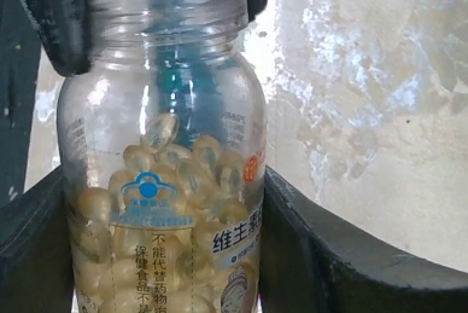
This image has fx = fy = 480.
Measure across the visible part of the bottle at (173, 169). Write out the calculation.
Real size ≈ 4.7 cm
Edges: (64, 176), (264, 164)
Size in pixels = √((264 - 64)² + (176 - 164)²) = 200 px
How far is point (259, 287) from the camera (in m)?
0.129
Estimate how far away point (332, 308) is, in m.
0.074
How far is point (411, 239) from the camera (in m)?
0.284
